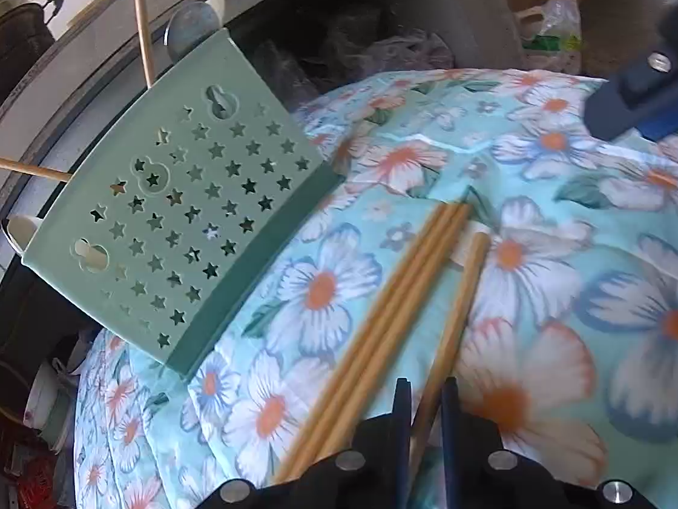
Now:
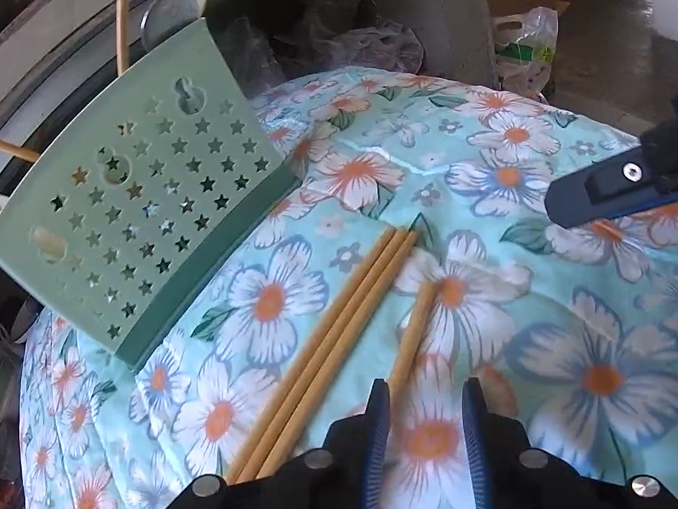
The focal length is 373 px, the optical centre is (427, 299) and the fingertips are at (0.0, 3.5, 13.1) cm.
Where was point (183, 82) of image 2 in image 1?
[213, 89]
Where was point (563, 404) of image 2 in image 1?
[644, 354]
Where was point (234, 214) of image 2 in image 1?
[280, 215]
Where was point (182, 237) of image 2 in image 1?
[228, 240]
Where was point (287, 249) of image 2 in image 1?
[335, 238]
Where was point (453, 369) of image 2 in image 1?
[518, 331]
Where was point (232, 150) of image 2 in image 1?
[271, 151]
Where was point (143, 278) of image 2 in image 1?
[190, 284]
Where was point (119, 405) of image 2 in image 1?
[171, 415]
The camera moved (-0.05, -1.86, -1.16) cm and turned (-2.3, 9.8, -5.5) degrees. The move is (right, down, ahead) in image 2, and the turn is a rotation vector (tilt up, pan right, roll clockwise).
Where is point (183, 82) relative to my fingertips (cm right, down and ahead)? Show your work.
Match in image 1: (213, 89)
Lens distortion: significant, but it mostly cancels in the depth
With the camera's turn undone = (213, 89) rotated by (2.3, -9.8, 5.5) degrees = (137, 15)
Shift in y = 15 - 82 = -67 px
Pixels from centre = 15 - 299 = -284 px
Depth = (focal length · move down - pixels from centre · move ahead) / shift = (373 · (-1.86) - (-284) · (-1.16)) / (-67) = (-693.78 - 329.44) / (-67) = -1023.22 / (-67) = 15.3 cm
Right of the camera ≈ -14.1 cm
Down from the camera ≈ -12.5 cm
From the fingertips = (right, down, depth) - fingertips = (-14.1, -12.5, 15.3) - (0.0, 3.5, 13.1) = (-14.1, -16.0, 2.2) cm
Between the fingers? no
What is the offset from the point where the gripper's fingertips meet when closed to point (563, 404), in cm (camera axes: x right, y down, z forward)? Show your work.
Match in image 1: (644, 354)
Lens distortion: significant, but it mostly cancels in the depth
With the camera's turn undone = (644, 354) rotated by (2.3, -9.8, 5.5) degrees = (560, 351)
Shift in y = 351 - 404 = -53 px
Pixels from centre = 351 - 299 = 52 px
Depth = (focal length · move down - pixels from centre · move ahead) / shift = (373 · (-1.86) - 52 · (-1.16)) / (-53) = (-693.78 - (-60.32)) / (-53) = -633.46 / (-53) = 12.0 cm
Right of the camera ≈ 4.7 cm
Down from the camera ≈ 3.7 cm
From the fingertips = (right, down, depth) - fingertips = (4.7, 3.7, 12.0) - (0.0, 3.5, 13.1) = (4.7, 0.2, -1.1) cm
Between the fingers? maybe
